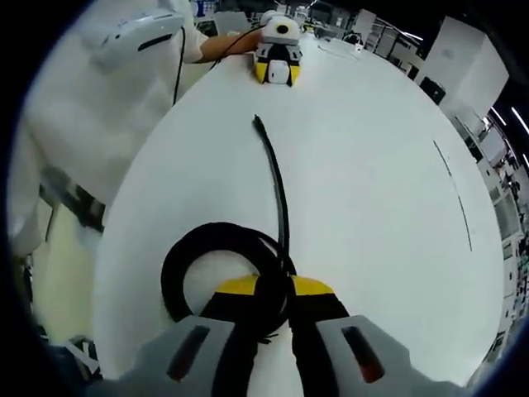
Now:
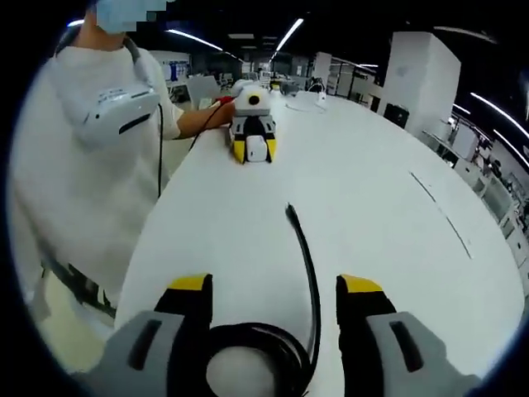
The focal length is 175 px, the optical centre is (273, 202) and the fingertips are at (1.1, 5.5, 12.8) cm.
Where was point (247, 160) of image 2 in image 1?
[267, 80]
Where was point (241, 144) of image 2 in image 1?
[264, 66]
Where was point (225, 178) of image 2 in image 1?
[242, 94]
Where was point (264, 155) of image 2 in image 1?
[285, 78]
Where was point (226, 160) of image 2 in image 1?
[246, 79]
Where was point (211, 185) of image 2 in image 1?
[227, 98]
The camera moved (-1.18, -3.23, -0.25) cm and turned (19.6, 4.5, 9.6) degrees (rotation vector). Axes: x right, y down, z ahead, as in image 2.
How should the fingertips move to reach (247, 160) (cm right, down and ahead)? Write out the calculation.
Match in image 1: (267, 80)
Lens distortion: too large to triangulate
Estimated depth ≈ 32.0 cm
Right of the camera ≈ -4.9 cm
Down from the camera ≈ -7.9 cm
Offset = (right, down, depth) − fingertips = (-4.9, -7.9, 32.0) − (1.1, 5.5, 12.8) = (-6.0, -13.4, 19.2) cm
Between the fingers? no
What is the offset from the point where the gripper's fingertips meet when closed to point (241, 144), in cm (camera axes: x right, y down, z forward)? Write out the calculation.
Match in image 1: (264, 66)
Lens distortion: too large to triangulate
Estimated depth ≈ 31.3 cm
Right of the camera ≈ -6.0 cm
Down from the camera ≈ -10.9 cm
Offset = (right, down, depth) − fingertips = (-6.0, -10.9, 31.3) − (1.1, 5.5, 12.8) = (-7.1, -16.4, 18.5) cm
Between the fingers? no
